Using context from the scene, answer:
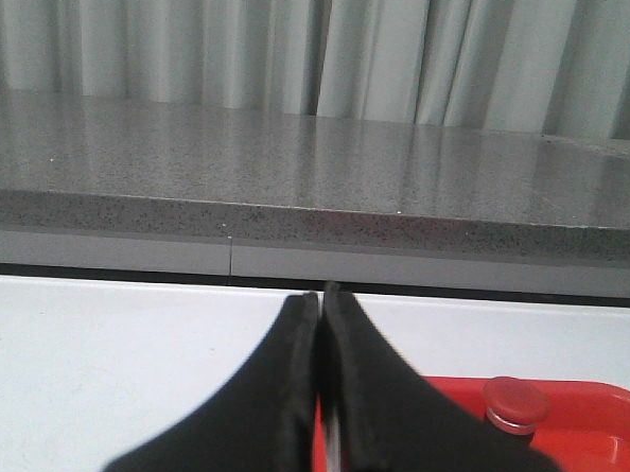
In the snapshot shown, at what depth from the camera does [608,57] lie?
1169 mm

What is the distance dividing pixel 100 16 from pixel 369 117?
2.005ft

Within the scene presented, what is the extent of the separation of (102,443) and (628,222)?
57.1cm

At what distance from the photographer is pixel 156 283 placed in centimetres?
57.4

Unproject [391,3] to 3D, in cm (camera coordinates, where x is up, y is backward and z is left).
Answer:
(49.4, -108.6, -16.4)

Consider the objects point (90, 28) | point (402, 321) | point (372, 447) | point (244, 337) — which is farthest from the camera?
point (90, 28)

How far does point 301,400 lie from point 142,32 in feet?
3.866

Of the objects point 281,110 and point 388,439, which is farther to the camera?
point 281,110

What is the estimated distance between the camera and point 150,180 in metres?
0.592

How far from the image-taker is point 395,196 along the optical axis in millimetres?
613

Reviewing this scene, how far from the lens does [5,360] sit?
1.428ft

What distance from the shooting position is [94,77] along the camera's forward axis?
1.111m

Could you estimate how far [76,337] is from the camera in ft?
1.544

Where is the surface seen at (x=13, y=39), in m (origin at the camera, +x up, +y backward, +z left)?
(0.399, -1.050, 0.614)

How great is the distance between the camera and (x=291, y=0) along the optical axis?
108.6 cm

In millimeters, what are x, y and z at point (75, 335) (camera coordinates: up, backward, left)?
(-88, -474, 213)

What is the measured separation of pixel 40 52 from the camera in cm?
109.0

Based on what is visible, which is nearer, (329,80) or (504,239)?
(504,239)

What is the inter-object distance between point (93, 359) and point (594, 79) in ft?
3.984

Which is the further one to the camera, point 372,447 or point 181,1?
point 181,1

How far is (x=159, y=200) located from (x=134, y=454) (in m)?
0.498

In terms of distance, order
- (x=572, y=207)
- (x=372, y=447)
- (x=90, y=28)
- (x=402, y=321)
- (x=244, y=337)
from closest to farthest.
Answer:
(x=372, y=447), (x=244, y=337), (x=402, y=321), (x=572, y=207), (x=90, y=28)

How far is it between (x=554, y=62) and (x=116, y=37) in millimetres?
961
